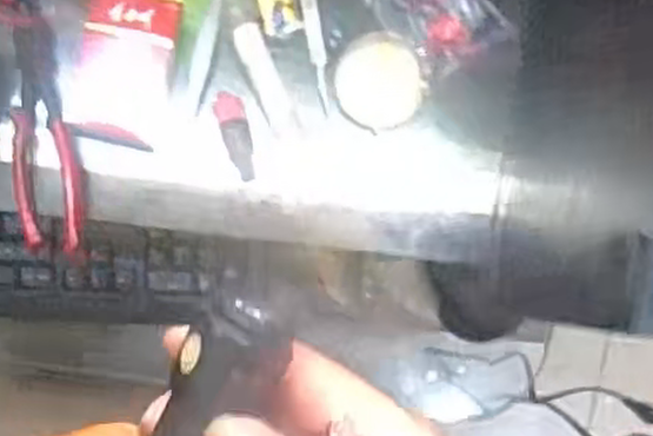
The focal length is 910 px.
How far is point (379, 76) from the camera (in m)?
0.548
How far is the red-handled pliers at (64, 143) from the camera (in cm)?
57.0
